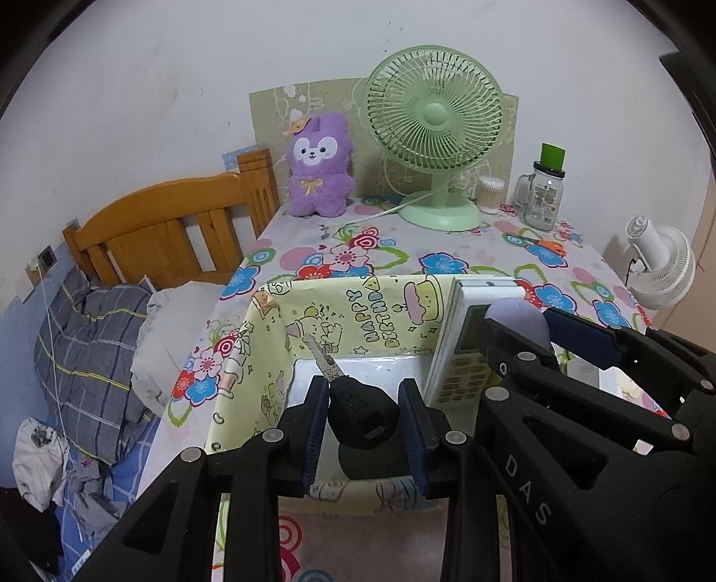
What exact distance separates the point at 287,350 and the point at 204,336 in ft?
0.48

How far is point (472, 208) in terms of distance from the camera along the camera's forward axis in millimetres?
496

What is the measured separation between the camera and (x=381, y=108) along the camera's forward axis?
32.5 centimetres

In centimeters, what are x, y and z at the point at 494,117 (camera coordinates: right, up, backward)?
(19.5, 28.6, -29.2)

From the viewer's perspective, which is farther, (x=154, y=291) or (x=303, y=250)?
(x=154, y=291)

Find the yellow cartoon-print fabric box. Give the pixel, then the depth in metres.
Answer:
(269,354), 0.204 metres

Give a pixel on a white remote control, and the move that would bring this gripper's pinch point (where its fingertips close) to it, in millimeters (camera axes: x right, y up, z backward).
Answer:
(470,345), offset (69, 14, -32)

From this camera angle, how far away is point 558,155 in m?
0.37

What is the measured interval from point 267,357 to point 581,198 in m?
0.84

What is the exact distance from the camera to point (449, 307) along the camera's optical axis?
0.16 m

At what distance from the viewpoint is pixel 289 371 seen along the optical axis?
0.783ft

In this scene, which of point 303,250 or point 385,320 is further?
point 303,250

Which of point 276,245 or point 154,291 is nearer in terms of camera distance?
point 276,245

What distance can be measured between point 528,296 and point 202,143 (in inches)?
29.40

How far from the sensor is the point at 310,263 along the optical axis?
40.7 cm

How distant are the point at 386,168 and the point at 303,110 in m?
0.23

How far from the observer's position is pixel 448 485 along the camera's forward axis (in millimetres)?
60

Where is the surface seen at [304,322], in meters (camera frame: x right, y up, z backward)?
(-0.048, -0.008, -0.228)

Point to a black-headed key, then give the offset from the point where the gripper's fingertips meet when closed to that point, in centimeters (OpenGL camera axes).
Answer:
(360,414), offset (0.0, -0.8, 2.0)

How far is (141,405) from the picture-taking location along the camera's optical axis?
0.53 metres

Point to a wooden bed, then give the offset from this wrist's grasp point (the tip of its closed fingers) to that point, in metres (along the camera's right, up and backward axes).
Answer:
(179,233), offset (-0.510, 0.259, -0.501)
